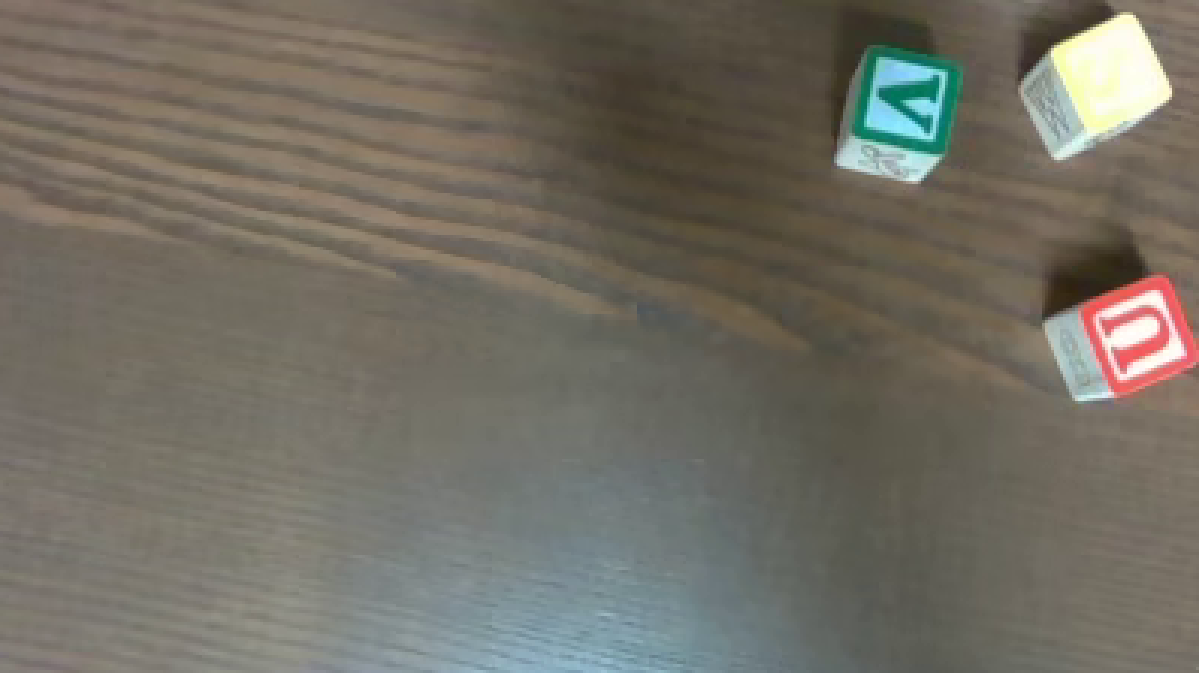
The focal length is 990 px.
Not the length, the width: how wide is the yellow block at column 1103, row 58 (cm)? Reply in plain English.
To grasp the yellow block at column 1103, row 58, the gripper must open about 2.9 cm.

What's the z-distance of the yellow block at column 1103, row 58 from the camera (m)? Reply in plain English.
In camera coordinates, the yellow block at column 1103, row 58 has a depth of 0.299 m.

